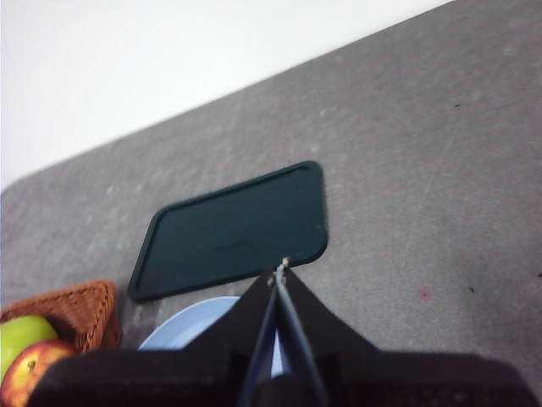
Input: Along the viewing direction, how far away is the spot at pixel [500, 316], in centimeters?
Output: 29.9 centimeters
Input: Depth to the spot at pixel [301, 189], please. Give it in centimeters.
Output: 48.6 centimeters
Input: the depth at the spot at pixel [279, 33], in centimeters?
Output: 70.4 centimeters
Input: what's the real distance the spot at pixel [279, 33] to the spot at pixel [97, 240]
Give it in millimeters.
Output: 481 millimeters
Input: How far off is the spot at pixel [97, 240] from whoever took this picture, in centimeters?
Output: 62.2 centimeters
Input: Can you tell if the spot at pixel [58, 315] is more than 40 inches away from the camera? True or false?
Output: false
